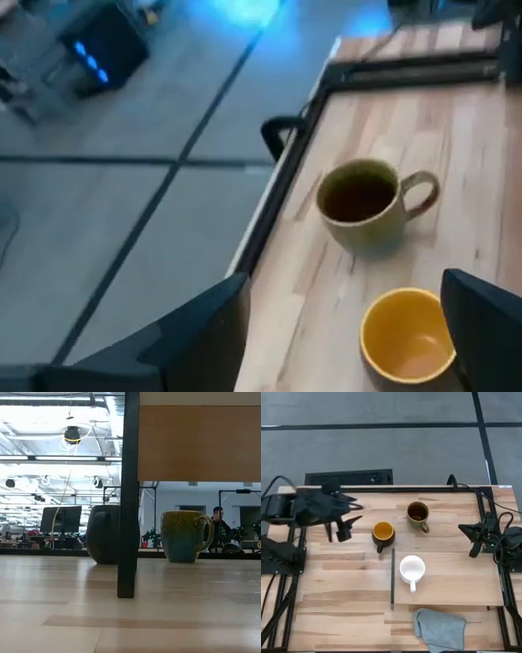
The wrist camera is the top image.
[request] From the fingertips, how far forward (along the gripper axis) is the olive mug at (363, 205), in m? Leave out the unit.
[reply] 0.395
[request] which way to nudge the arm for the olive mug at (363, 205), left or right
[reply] right
